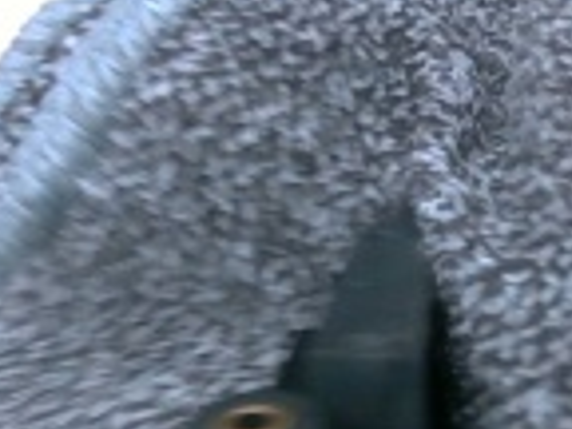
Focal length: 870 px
**Question:** What's the range from the camera to the cloth @ (546, 49)?
**Answer:** 98 mm

**Question:** How far does the camera sit from the point at (430, 137)?
**Answer:** 101 mm

**Question:** How far back from the lens is the point at (53, 335)?
**Answer:** 103 mm

**Question:** I'm trying to figure out if the point at (351, 299) or the point at (236, 57) is closer to the camera. Which?
**Answer:** the point at (351, 299)

**Question:** dist the point at (53, 335) to the cloth @ (546, 49)?
**Answer:** 64 mm

**Question:** Which has more distance from the camera: the point at (268, 13) or the point at (335, 339)?
**Answer:** the point at (268, 13)

**Question:** From the camera, how far is the point at (268, 299)?
**Answer:** 99 mm

**Question:** How long would a straight line from the point at (268, 299) to the point at (335, 339) be?
**Answer:** 24 mm

